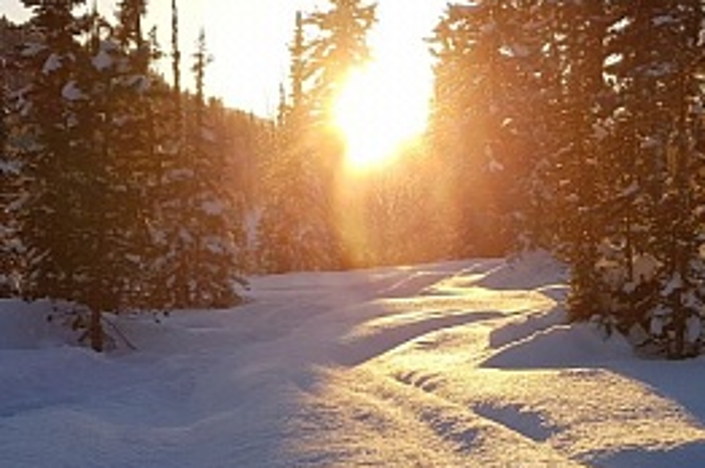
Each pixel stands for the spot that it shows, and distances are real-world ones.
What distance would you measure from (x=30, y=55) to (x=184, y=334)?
6789 millimetres

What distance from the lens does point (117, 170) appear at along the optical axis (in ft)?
63.0

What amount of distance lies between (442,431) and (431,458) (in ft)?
3.63

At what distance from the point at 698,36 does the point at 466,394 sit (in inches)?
299

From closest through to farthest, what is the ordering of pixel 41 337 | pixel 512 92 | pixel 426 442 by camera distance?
pixel 426 442, pixel 41 337, pixel 512 92

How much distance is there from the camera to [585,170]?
15988 millimetres

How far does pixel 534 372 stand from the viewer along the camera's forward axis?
11.8 metres

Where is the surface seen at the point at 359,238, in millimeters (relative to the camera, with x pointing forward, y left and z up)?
(50370, -558, -297)

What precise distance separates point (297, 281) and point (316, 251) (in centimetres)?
1295

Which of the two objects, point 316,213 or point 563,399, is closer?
point 563,399

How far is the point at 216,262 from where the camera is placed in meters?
27.4

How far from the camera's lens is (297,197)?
46.3 metres

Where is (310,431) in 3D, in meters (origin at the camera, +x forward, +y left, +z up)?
(9.11, 0.41, -2.08)

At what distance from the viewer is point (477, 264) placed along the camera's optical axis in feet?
114

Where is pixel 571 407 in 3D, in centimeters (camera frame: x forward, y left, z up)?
(944, -249, -197)

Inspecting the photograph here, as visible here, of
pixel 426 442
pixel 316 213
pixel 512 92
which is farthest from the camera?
pixel 316 213

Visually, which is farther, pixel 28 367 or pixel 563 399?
pixel 28 367

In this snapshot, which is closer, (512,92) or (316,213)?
(512,92)

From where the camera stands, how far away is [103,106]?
19.0 metres

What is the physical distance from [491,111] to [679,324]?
85.0 ft

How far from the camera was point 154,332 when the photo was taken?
66.6 ft

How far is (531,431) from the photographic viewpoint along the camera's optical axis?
8868mm

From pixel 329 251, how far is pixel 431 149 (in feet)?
26.0
